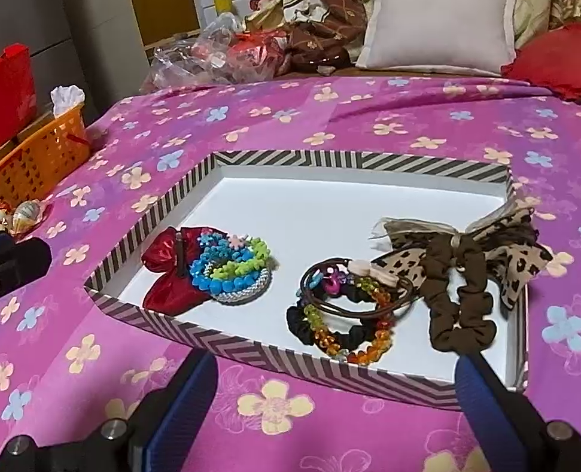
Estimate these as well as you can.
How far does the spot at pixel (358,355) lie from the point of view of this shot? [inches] 8.4 inches.
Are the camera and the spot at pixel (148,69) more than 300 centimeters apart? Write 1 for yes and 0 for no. 0
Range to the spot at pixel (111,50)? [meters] 1.471 meters.
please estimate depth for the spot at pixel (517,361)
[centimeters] 16.7 centimeters.
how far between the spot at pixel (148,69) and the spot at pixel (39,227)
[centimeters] 124.1 centimeters.
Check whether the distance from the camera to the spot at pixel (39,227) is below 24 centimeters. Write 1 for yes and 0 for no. 0
